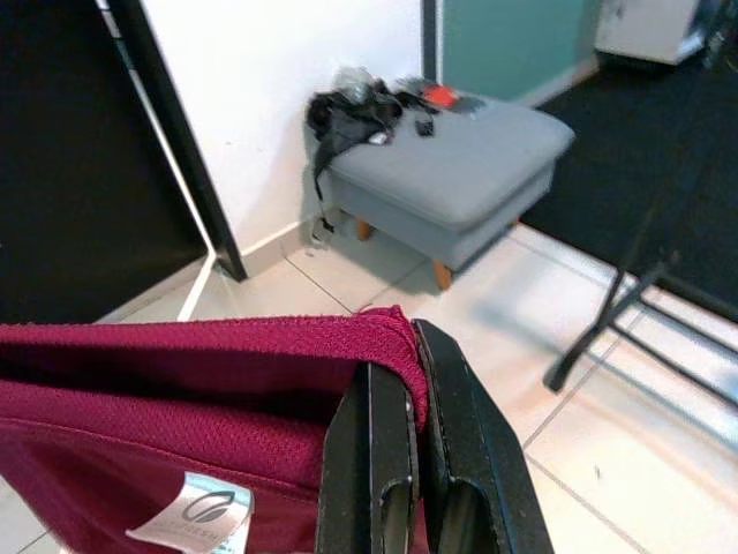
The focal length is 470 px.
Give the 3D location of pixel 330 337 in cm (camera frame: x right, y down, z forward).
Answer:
(-0.7, 1.2, 8.6)

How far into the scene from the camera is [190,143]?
3.605 feet

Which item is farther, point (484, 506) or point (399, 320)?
point (399, 320)

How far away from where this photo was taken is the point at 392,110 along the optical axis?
4.010ft

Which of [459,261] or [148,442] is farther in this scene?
[459,261]

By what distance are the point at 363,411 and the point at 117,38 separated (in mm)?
1231

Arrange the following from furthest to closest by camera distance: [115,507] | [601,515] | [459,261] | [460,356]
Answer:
[459,261]
[601,515]
[115,507]
[460,356]

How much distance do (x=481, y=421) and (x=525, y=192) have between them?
120.2 centimetres

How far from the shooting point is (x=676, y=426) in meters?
0.97

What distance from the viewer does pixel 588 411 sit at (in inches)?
39.57

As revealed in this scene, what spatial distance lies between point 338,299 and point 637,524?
0.82 m

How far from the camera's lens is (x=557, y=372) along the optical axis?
1.02 metres

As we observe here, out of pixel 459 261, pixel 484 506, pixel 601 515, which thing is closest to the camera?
pixel 484 506

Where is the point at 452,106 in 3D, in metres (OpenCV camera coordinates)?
(0.229, -0.449, 1.280)

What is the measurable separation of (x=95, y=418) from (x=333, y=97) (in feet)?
3.99

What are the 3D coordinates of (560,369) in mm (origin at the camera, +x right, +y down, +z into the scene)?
(416, 213, 1013)

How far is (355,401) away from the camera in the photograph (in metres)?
0.07

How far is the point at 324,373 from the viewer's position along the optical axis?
0.294ft

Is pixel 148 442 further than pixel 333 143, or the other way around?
pixel 333 143

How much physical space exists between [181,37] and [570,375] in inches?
44.60

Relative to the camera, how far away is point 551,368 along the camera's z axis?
108.1cm

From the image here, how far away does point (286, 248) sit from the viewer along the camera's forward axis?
142.8 cm

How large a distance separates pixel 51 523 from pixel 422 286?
1.12 m
